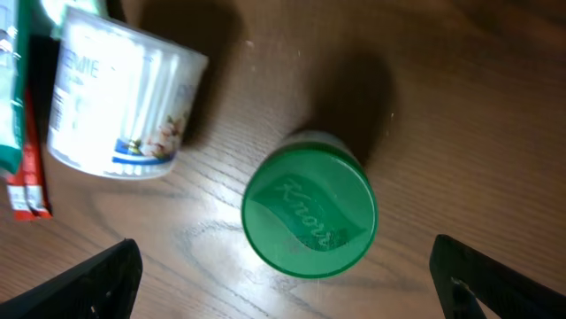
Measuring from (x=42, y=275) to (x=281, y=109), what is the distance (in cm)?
28.4

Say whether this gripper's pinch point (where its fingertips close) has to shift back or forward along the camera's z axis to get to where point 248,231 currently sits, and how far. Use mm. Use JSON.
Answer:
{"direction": "forward", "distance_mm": 45}

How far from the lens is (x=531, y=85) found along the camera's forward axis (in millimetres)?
186

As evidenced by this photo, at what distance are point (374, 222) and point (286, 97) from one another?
0.114 meters

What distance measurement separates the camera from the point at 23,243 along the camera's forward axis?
272 millimetres

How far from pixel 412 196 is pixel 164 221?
20.1 centimetres

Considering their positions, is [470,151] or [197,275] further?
[197,275]

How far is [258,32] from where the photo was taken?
0.669ft

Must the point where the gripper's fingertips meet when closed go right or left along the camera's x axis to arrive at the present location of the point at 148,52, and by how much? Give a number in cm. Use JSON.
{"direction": "left", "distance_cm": 6.8}

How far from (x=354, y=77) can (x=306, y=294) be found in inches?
6.97

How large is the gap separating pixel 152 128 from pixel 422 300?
23.5 cm

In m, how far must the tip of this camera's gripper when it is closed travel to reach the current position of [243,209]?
0.049

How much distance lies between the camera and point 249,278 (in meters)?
0.244

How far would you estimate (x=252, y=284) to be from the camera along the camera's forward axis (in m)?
0.244

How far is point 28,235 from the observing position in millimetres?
269

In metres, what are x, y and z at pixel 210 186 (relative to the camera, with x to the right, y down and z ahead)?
(-0.056, 0.023, 0.232)

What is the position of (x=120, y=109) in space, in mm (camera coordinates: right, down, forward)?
(-86, -26, 154)

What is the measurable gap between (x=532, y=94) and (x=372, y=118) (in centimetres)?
10.3

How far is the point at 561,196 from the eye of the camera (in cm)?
19.6

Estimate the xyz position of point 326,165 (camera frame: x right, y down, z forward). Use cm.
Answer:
(2.1, 0.3, 13.0)

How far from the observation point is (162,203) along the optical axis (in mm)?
242

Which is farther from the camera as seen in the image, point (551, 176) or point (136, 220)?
point (136, 220)

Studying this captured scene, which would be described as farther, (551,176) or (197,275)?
(197,275)

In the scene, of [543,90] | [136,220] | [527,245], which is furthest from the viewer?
[136,220]

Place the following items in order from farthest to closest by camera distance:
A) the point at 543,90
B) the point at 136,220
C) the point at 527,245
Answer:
1. the point at 136,220
2. the point at 527,245
3. the point at 543,90

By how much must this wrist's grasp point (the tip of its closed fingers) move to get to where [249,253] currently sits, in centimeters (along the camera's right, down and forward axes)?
(-2.5, 4.5, 14.4)

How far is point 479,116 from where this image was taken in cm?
19.4
